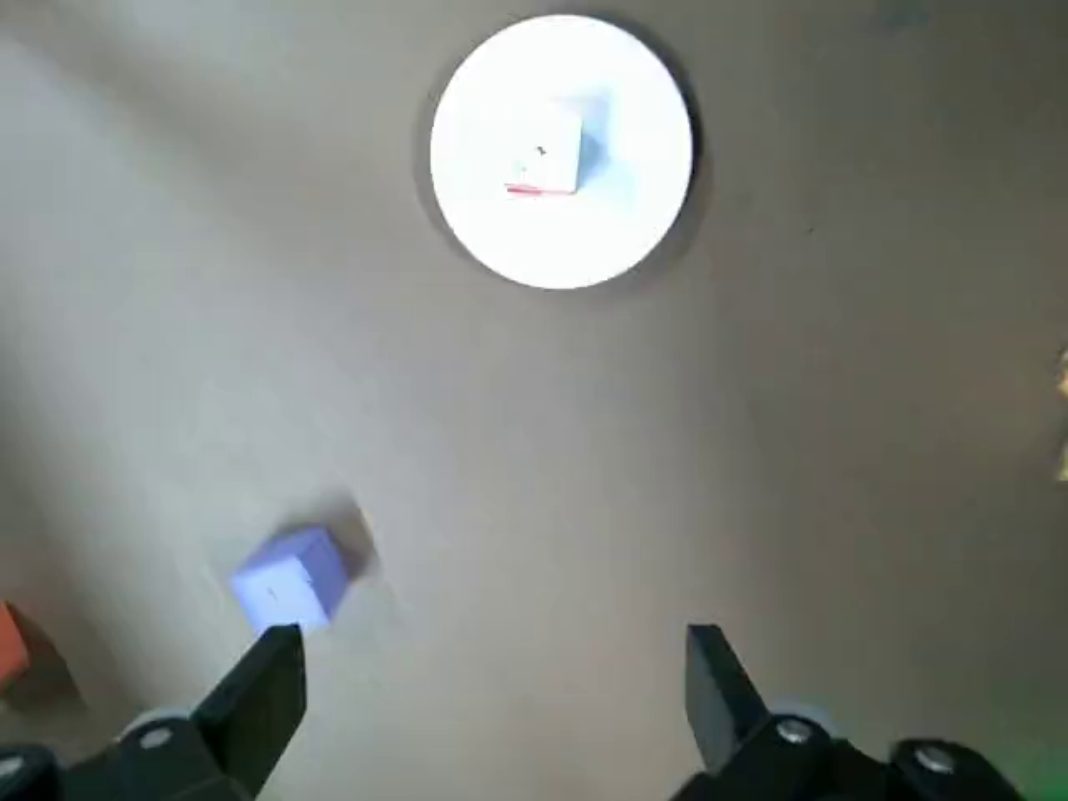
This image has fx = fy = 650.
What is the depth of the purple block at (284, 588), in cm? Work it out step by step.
Real size ≈ 8.8 cm
Edges: (244, 610), (345, 555)
Size in the image = √((345 - 244)² + (610 - 555)²) = 115 px
Distance = focal length × real size / size in the image = 650 × 8.8 / 115 = 49.7 cm
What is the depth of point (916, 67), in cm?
45.8
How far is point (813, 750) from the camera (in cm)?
9.3
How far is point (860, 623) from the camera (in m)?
0.552
